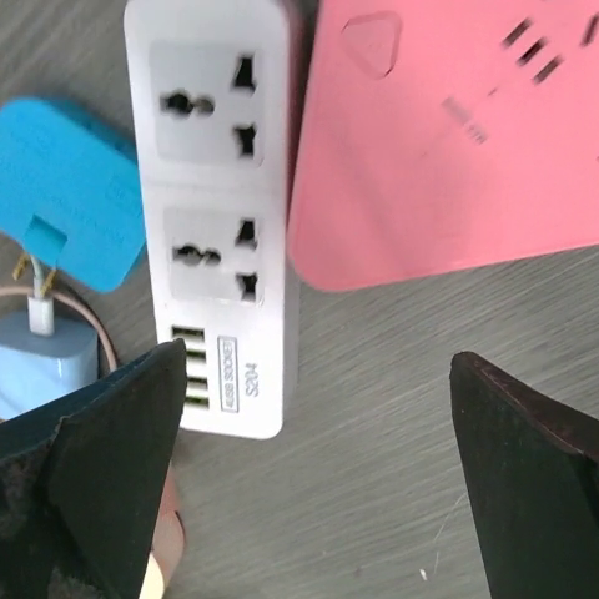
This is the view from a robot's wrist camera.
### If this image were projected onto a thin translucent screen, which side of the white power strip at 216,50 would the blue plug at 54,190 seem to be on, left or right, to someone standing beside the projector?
left

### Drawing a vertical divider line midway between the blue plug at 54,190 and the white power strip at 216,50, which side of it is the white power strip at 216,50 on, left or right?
right

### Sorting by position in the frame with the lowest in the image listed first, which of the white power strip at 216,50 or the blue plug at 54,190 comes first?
the blue plug

